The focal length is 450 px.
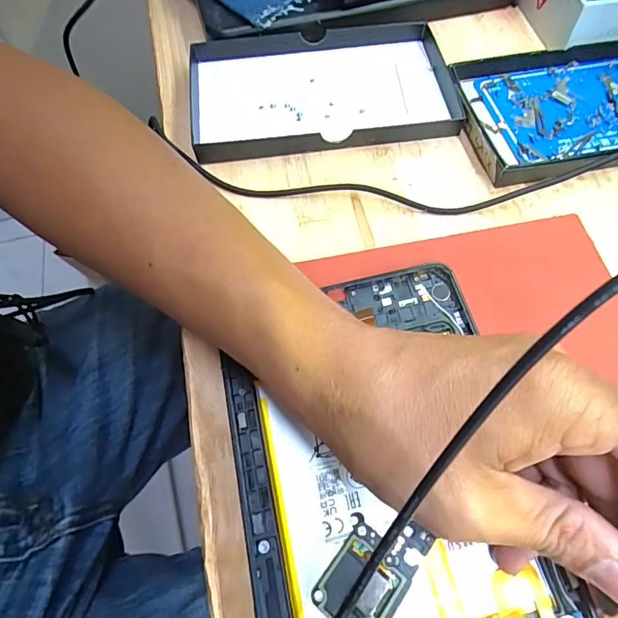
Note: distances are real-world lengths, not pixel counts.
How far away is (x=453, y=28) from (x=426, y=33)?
0.100 ft

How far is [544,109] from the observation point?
0.936 ft

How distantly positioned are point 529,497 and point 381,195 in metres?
0.182

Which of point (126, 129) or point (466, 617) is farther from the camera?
point (126, 129)

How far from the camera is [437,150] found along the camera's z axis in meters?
0.286

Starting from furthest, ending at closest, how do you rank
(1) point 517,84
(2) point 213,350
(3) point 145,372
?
(3) point 145,372 > (1) point 517,84 > (2) point 213,350

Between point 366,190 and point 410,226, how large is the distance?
1.38 inches

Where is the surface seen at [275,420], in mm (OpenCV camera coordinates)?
(-14, 50, 209)

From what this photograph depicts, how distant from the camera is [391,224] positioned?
0.273m

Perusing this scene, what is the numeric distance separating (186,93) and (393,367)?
335 mm

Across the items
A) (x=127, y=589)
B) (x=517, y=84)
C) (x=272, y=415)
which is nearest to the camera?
(x=272, y=415)

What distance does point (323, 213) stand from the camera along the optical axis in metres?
0.269

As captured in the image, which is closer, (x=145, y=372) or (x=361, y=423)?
(x=361, y=423)

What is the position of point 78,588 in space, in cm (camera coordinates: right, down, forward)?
(-15.5, 18.9, 33.4)

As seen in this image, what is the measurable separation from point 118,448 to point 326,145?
29.9cm

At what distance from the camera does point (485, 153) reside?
265mm

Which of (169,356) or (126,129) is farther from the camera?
(169,356)

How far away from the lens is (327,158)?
29.3cm

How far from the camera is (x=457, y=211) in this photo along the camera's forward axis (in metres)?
0.259

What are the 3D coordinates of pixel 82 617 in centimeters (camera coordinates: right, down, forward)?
(-14.8, 20.4, 32.7)

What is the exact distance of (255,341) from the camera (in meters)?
0.166

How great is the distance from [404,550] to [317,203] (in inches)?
7.40

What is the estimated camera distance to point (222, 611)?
190mm
